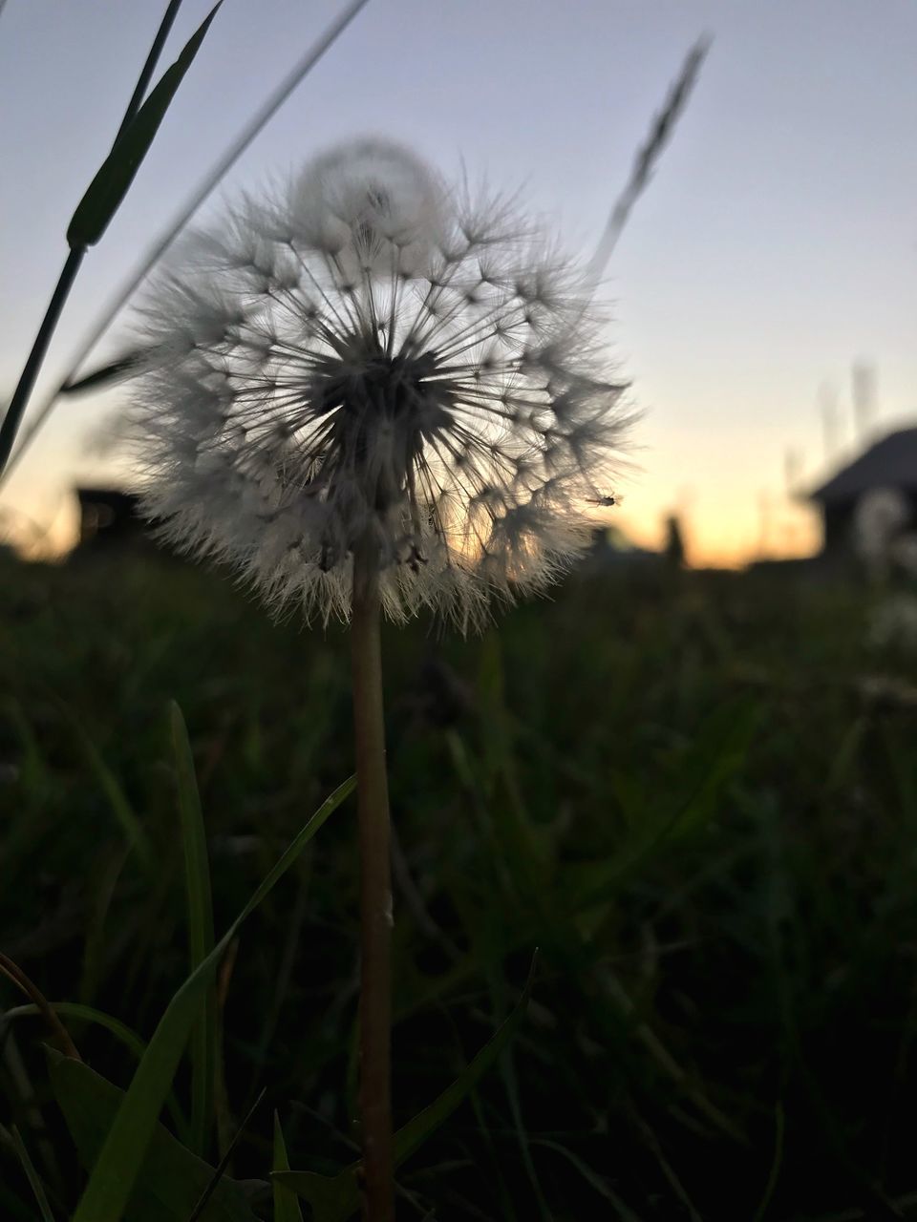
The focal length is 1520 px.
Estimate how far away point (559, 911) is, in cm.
19.4
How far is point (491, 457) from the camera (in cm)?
16.5
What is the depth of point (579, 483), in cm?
16.0
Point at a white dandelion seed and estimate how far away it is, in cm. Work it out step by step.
Position in the image: (378, 392)
Endpoints: (143, 330), (620, 458)
Apparent span = sqrt((620 - 143)^2 + (458 - 330)^2) = 494 px
Physical span ≈ 5.2 cm
Distance = focal length * physical span / apparent span = 1520 * 5.2 / 494 = 16.0 cm
